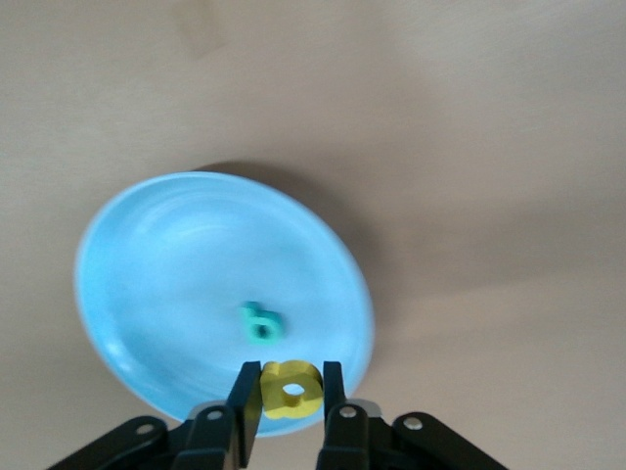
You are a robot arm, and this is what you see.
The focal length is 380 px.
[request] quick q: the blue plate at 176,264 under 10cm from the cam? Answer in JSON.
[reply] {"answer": false}
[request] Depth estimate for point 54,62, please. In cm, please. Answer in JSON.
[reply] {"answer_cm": 22.5}
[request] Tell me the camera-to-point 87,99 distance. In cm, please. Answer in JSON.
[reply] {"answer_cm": 23.1}
